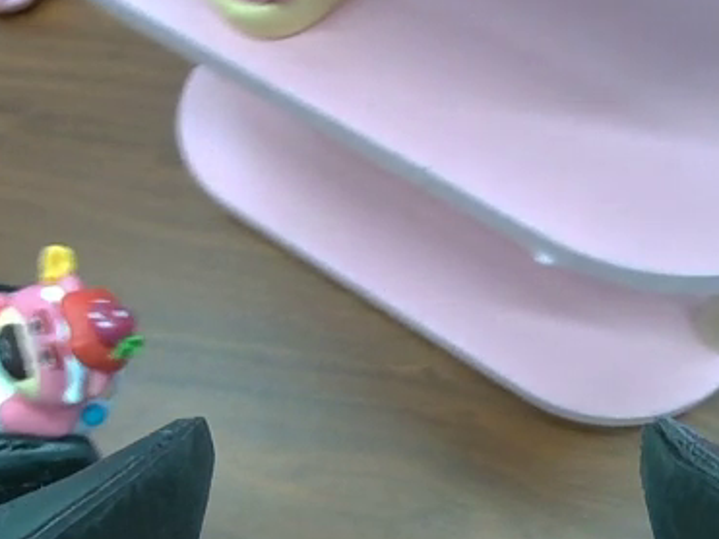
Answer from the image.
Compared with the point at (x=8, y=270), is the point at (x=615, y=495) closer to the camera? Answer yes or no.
yes

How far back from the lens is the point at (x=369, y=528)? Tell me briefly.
That's 16.0 inches.

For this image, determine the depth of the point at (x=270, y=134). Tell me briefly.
19.9 inches, roughly.

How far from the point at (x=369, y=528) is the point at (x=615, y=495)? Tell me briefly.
They're about 5.3 inches apart.

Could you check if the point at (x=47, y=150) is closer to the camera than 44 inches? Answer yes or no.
yes

